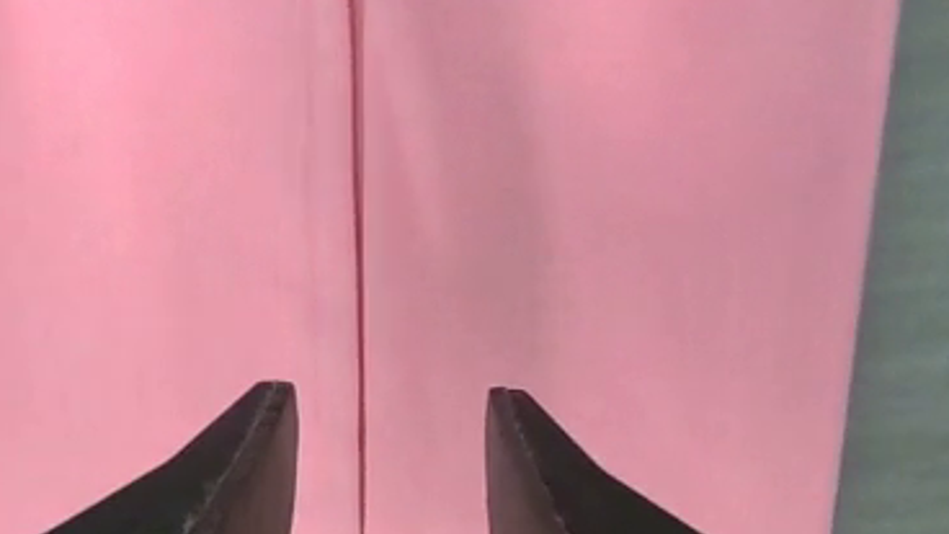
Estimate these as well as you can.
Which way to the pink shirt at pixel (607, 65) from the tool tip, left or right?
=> Going by the photo, right.
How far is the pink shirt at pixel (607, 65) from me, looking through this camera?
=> Its depth is about 20.6 centimeters.
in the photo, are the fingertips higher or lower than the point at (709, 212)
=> The fingertips are lower in the photo.
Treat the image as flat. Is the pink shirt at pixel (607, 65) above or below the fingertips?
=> The pink shirt at pixel (607, 65) appears above the fingertips in the image.
